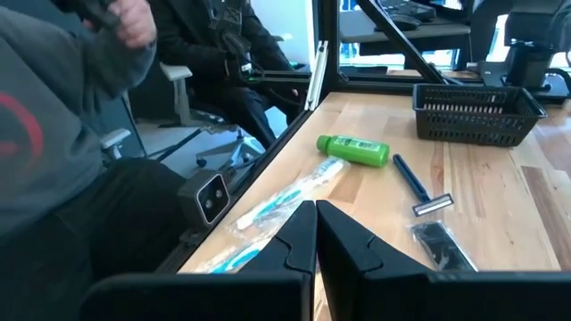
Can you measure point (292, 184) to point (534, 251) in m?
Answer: 0.245 meters.
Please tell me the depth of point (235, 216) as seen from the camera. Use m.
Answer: 0.323 meters.
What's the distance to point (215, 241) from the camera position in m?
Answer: 0.292 meters.
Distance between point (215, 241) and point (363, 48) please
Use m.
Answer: 0.768 meters.
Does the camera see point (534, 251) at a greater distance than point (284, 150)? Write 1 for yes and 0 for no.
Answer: 0
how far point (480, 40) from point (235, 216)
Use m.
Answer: 0.915 meters.
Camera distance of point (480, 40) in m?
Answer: 0.845 meters.
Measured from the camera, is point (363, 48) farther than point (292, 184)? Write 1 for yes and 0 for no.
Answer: 1
